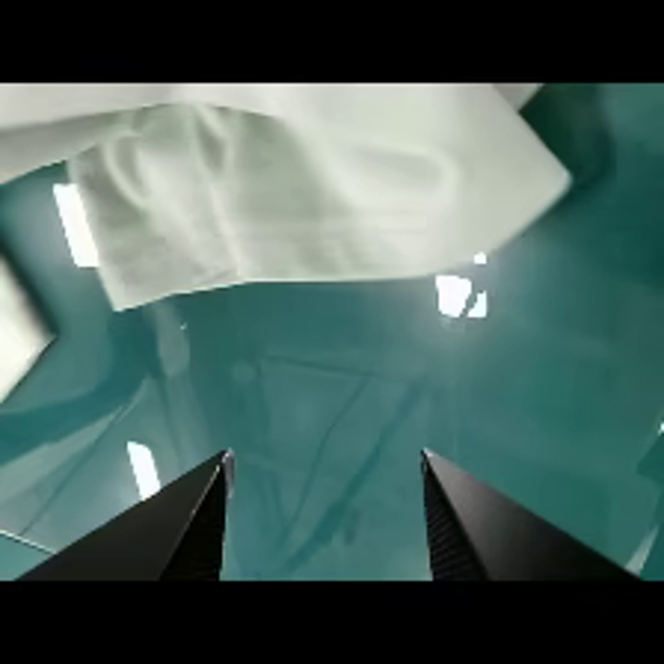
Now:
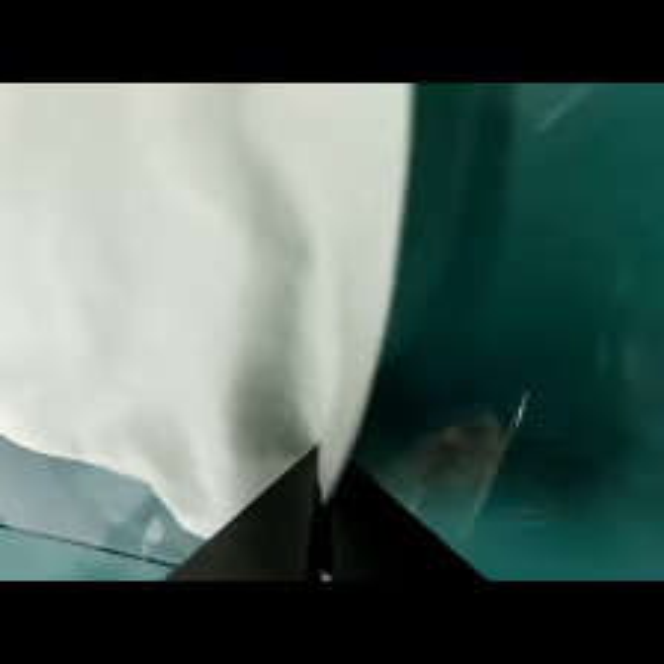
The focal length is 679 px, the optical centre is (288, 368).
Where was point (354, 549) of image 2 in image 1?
on the gripper
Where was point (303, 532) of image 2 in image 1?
on the gripper
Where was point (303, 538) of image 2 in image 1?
on the gripper
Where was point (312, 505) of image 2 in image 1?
on the gripper
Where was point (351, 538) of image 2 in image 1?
on the gripper
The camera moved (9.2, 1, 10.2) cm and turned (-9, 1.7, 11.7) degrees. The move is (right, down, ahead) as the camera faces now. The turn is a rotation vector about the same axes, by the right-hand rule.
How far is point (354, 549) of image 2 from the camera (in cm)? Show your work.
In image 1: it moves with the camera, so can't triangulate
Depth: about 11.9 cm
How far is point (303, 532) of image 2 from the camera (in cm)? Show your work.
In image 1: it moves with the camera, so can't triangulate
Depth: about 12.1 cm
